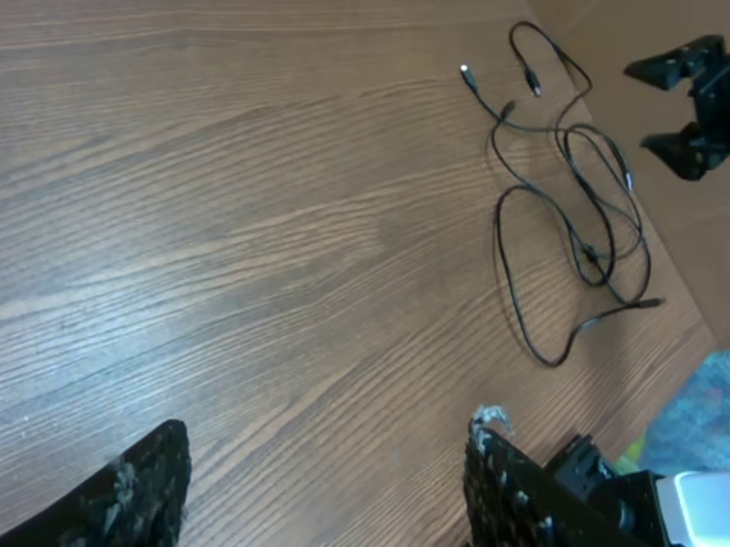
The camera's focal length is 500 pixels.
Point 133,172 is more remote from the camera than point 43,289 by 6.4 cm.
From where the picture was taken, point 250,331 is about 43.8 cm away.
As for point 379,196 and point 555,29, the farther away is point 555,29.
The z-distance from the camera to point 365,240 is 53.6 cm.
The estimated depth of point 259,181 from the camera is 49.1 cm.
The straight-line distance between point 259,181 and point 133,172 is 11.9 cm.
